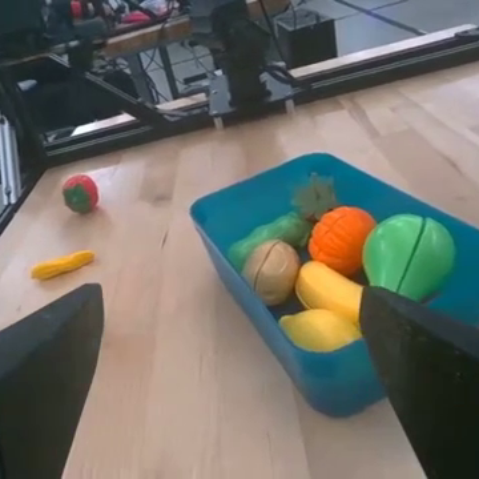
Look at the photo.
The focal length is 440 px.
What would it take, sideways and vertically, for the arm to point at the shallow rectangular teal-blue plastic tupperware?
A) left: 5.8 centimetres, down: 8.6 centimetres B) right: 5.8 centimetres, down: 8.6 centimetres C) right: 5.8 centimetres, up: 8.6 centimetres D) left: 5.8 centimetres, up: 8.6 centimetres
B
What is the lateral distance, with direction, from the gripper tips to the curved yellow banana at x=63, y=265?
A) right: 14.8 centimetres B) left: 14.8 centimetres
B
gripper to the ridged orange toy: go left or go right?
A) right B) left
A
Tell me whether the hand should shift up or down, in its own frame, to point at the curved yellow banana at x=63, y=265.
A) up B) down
B
